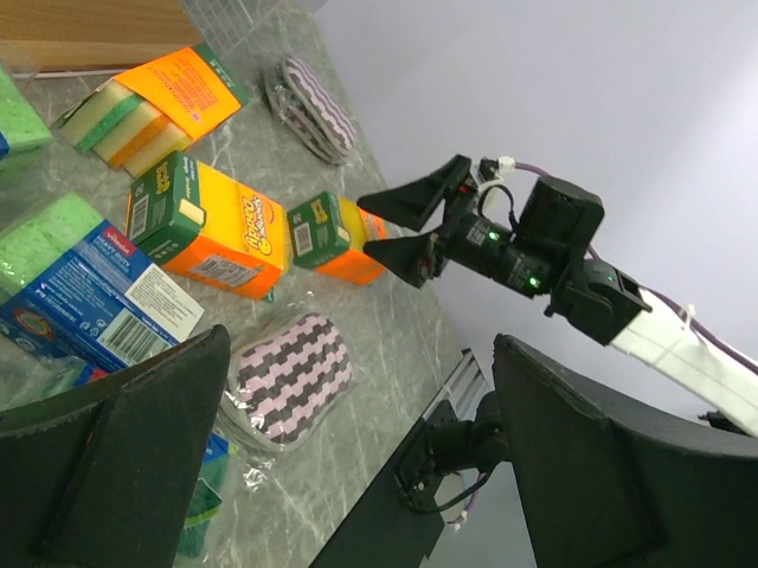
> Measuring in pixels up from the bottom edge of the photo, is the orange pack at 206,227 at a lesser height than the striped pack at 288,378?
no
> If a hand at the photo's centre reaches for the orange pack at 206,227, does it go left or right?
left
